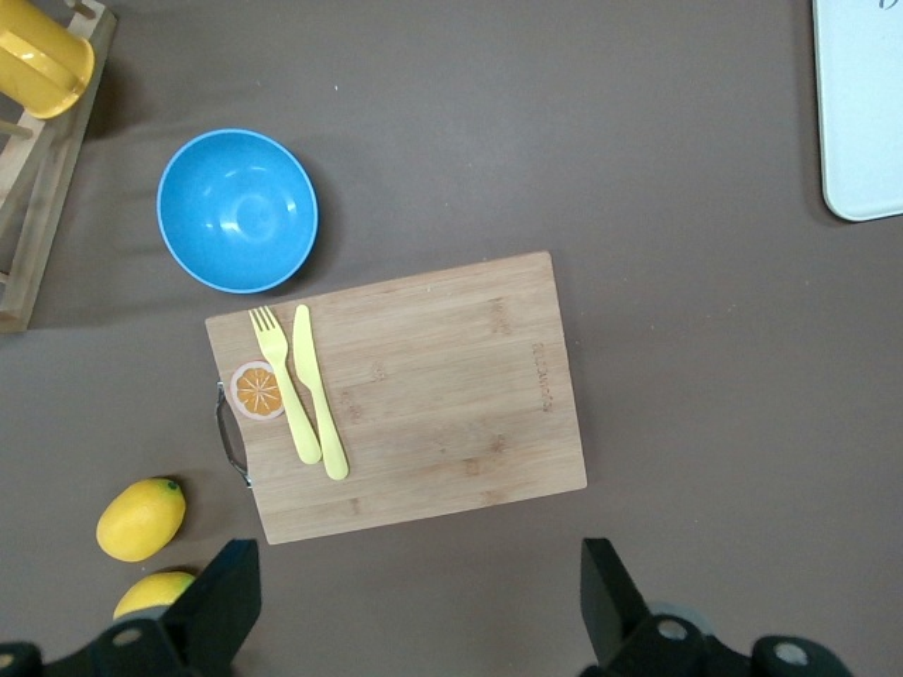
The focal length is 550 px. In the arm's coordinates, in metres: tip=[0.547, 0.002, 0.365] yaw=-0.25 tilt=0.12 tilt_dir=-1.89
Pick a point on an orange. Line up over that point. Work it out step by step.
Orange: pixel (256, 395)
Where the gripper would land: (447, 332)
Gap right in the picture ≈ -0.185 m
Gap up in the picture ≈ -0.056 m
Picture right, in the arm's axes = (cos(yaw), sin(yaw)) = (cos(-0.25), sin(-0.25)) = (0.969, -0.247)
Picture up, in the arm's axes = (-sin(yaw), cos(yaw)) = (0.247, 0.969)
Move = gap right · picture right + gap up · picture up = -0.185 · (0.969, -0.247) + (-0.056) · (0.247, 0.969) = (-0.193, -0.009) m
New position = tip + move = (0.547, 0.002) + (-0.193, -0.009) = (0.354, -0.007) m
Distance to move = √((-0.193)² + (-0.009)²) = 0.193 m
Lined up before the move (within 0.02 m)? 0.193 ≥ 0.02, so no
